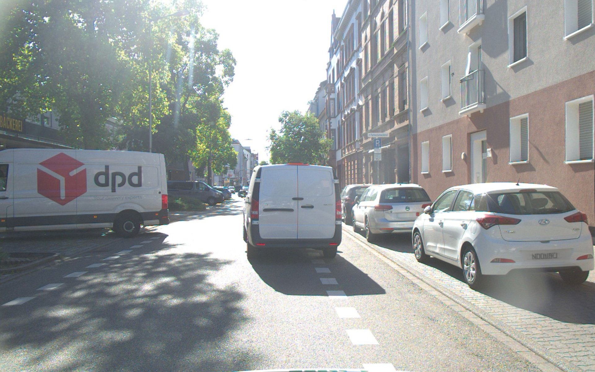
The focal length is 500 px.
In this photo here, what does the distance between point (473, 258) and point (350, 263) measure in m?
2.96

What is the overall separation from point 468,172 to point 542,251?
11846 millimetres

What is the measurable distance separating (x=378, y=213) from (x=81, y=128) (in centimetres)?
1281

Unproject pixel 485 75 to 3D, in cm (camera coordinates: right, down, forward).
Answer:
(611, -341, 1672)

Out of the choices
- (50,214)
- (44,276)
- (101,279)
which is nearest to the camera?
(101,279)

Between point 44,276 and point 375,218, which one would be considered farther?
point 375,218

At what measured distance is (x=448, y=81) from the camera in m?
20.8

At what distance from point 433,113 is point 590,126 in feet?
34.4

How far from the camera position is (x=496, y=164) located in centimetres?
1599

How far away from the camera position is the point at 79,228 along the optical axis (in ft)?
48.0

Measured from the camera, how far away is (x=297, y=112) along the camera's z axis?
4583 centimetres

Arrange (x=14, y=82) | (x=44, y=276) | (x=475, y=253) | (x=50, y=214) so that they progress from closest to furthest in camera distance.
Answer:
(x=475, y=253), (x=44, y=276), (x=50, y=214), (x=14, y=82)

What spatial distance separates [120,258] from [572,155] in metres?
10.8

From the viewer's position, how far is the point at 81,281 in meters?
8.19

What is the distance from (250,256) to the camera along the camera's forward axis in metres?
10.1

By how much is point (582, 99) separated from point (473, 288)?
673 centimetres

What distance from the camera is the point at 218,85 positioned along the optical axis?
156 ft

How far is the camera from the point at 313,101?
7744cm

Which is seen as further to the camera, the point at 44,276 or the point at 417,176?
the point at 417,176

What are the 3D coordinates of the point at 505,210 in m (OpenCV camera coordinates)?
(2.85, 0.36, 7.01)

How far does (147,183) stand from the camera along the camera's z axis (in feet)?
51.0

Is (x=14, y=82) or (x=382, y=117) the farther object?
(x=382, y=117)

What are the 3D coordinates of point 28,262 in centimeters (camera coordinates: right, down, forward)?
(-559, 153, 1020)
